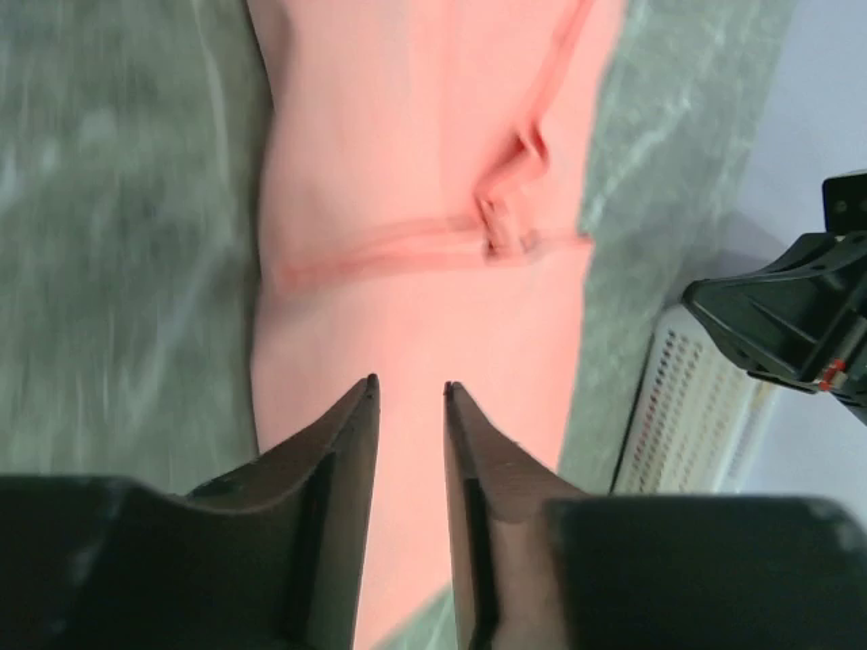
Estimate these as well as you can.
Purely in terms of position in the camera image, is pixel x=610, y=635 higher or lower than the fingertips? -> lower
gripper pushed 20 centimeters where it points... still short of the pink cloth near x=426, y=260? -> no
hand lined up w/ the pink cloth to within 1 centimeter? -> no
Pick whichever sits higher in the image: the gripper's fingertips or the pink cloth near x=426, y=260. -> the pink cloth near x=426, y=260
